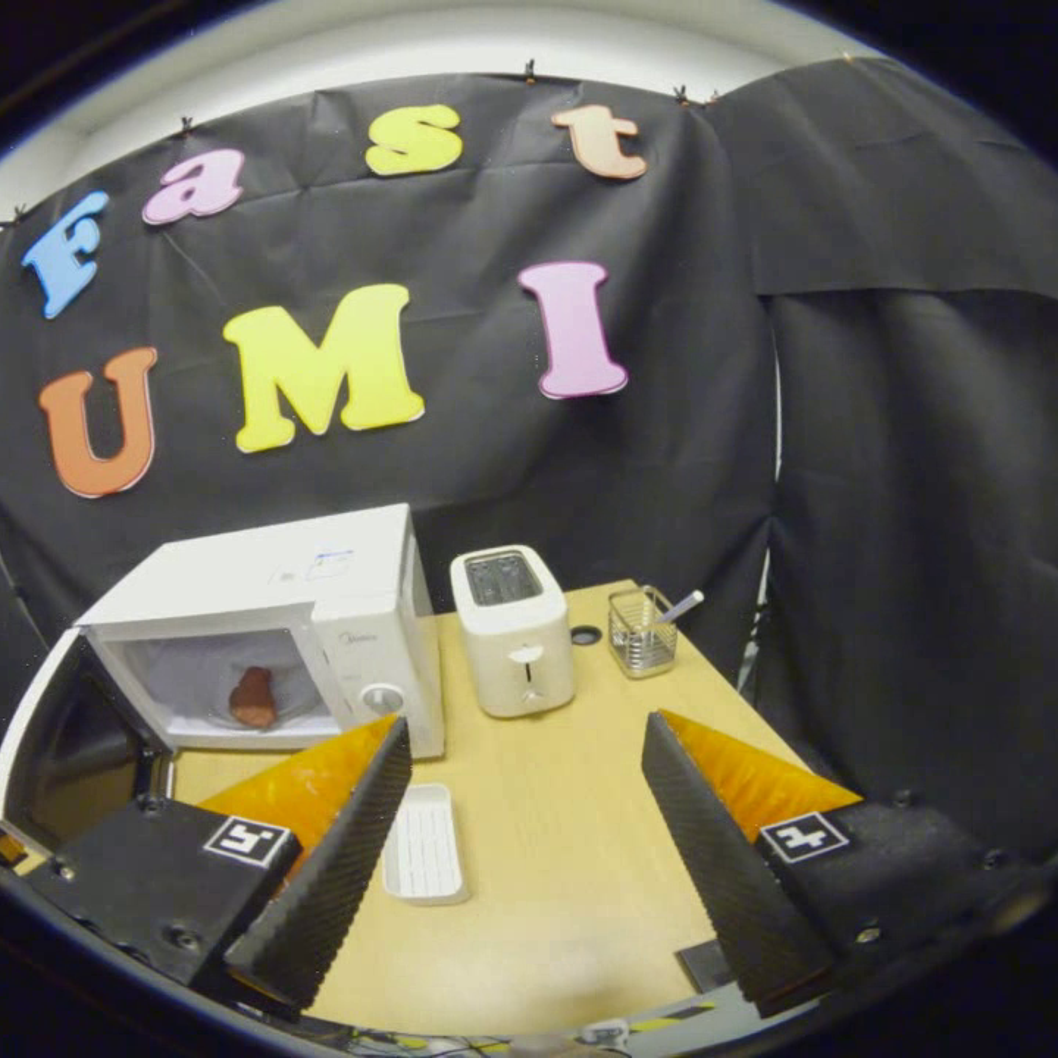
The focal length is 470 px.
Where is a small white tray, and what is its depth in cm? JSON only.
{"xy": [422, 841], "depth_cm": 36.2}
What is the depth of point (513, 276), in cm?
75.5
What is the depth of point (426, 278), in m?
0.735
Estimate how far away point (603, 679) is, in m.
0.613
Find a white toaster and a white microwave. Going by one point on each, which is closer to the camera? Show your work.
White toaster: at (517, 629), depth ≈ 49.9 cm
White microwave: at (326, 588), depth ≈ 42.0 cm
Compare the depths: 42.0 < 49.9
Closer: white microwave
